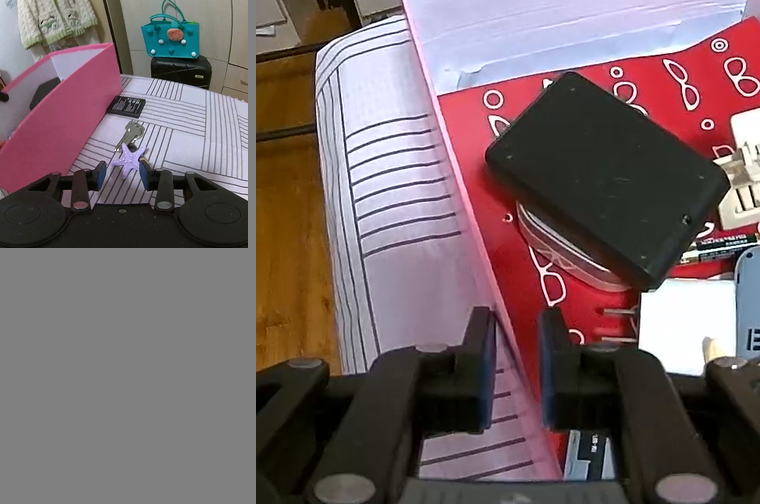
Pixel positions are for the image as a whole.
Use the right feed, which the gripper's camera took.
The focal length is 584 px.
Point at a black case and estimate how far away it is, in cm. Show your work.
Location: (606, 180)
Opposite edges: (523, 111), (694, 241)
Span in the image = sqrt((694 - 523)^2 + (241 - 111)^2) = 215 px
Actual span ≈ 8.9 cm
Depth = focal length * actual span / span in the image = 584 * 8.9 / 215 = 24.2 cm
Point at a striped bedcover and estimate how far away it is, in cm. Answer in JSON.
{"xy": [380, 188], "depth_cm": 29.3}
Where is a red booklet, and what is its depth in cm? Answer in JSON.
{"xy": [739, 94], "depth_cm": 29.8}
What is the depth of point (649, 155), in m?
0.236
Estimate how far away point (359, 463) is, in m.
0.062
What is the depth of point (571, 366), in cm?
9.9
